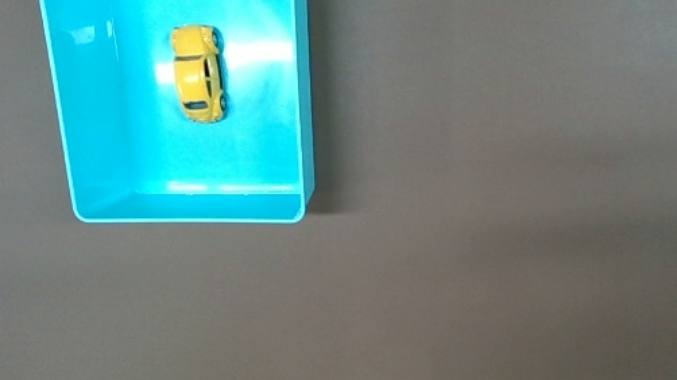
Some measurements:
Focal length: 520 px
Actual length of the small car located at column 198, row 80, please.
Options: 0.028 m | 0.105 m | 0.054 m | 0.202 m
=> 0.105 m
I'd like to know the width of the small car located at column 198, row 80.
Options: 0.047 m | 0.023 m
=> 0.047 m
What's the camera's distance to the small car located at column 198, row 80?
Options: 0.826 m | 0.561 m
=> 0.561 m
